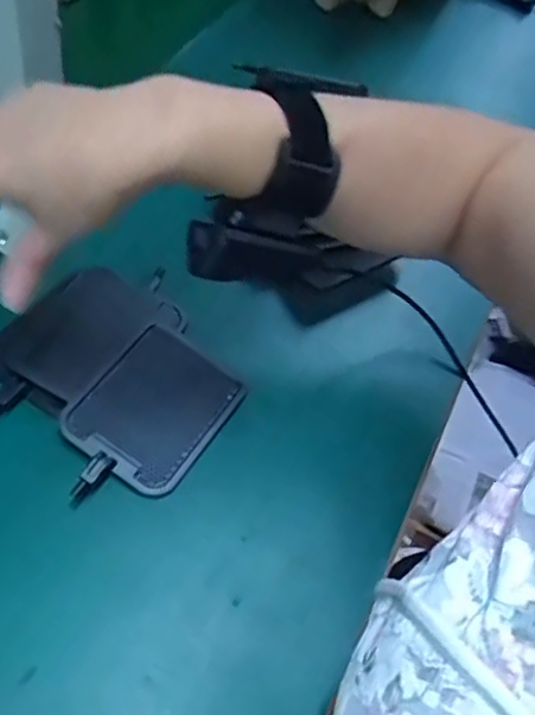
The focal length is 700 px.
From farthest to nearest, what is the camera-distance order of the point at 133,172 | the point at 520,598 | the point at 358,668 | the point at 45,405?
1. the point at 45,405
2. the point at 133,172
3. the point at 358,668
4. the point at 520,598

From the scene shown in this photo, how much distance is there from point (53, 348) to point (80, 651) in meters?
0.180

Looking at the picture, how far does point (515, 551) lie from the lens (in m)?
0.215

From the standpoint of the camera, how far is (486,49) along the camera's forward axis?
86.4cm

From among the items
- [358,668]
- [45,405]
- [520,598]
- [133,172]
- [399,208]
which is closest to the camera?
[520,598]

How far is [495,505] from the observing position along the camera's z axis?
0.243 meters

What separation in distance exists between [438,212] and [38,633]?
292mm

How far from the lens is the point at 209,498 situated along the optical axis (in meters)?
0.401

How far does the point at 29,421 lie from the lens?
15.95 inches

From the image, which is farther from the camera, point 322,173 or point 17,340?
point 17,340

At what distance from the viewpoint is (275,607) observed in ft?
1.209

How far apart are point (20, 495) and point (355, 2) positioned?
0.629 m

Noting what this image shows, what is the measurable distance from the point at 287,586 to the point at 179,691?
0.255 ft

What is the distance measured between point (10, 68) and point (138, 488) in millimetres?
252

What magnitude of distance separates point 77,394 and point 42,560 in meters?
0.100

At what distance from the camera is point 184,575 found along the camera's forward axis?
1.217 feet

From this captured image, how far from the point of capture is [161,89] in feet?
1.031

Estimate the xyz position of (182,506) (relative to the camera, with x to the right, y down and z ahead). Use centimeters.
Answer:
(-4.9, 8.5, 39.1)

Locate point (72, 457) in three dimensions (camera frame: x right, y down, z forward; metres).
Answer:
(-0.112, 0.058, 0.394)

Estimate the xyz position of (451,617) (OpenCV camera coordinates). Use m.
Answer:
(0.057, 0.081, 0.218)

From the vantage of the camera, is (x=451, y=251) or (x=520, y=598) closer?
(x=520, y=598)

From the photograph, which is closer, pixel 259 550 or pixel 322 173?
pixel 322 173

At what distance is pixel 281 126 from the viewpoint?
319mm
